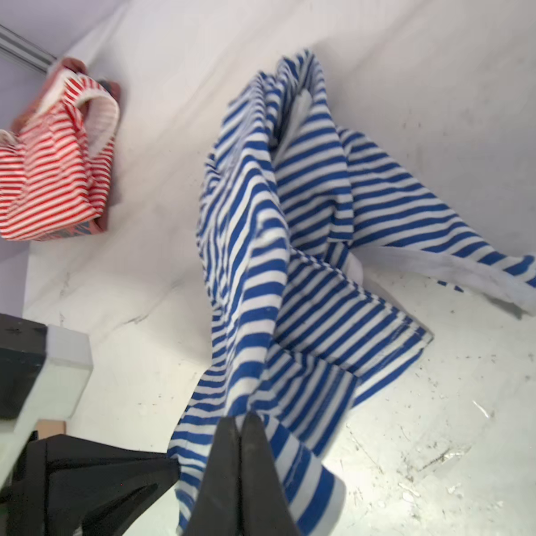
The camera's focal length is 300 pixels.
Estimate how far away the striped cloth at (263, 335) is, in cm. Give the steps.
Physical size ≈ 23.2 cm
Opposite edges: (170, 442), (406, 172)
Size in the image = √((406 − 170)² + (442 − 172)²) = 359 px
Depth = focal length × physical size ÷ size in the image = 300 × 23.2 ÷ 359 = 19.4 cm
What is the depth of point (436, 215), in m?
0.182
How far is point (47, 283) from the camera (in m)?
0.537
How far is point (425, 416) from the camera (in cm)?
18.6
